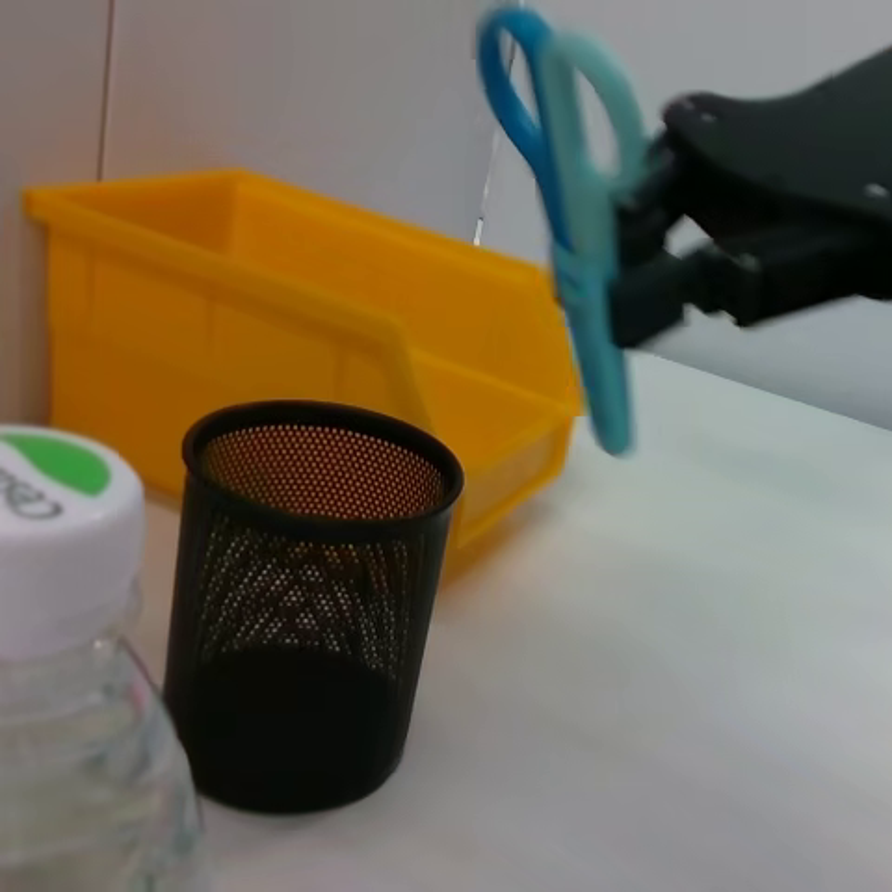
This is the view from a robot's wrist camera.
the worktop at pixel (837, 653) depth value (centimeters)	51.7
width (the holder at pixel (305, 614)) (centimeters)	7.5
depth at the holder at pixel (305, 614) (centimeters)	32.4
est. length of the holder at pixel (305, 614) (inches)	5.1
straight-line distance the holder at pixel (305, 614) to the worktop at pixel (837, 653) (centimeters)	27.8
